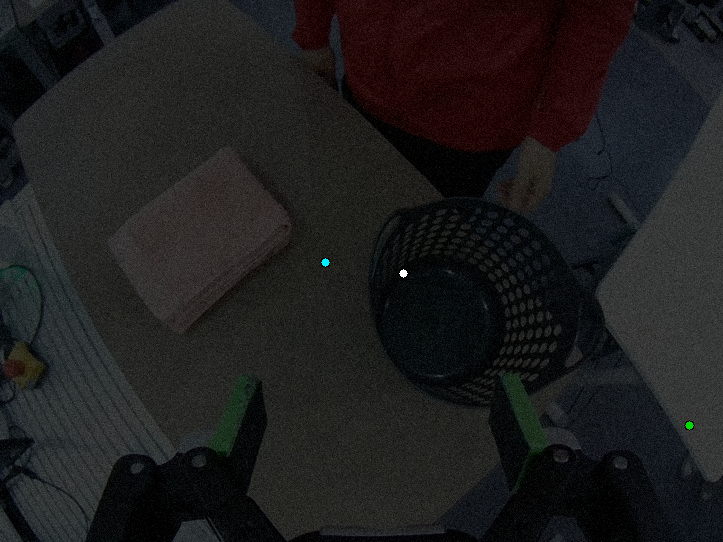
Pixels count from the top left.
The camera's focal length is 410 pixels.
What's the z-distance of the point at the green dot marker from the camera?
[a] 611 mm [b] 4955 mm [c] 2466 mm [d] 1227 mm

a

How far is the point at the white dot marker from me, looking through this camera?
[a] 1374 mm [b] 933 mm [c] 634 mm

c

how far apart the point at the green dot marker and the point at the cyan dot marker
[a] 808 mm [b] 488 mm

a

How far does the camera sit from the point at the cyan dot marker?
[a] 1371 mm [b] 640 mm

b

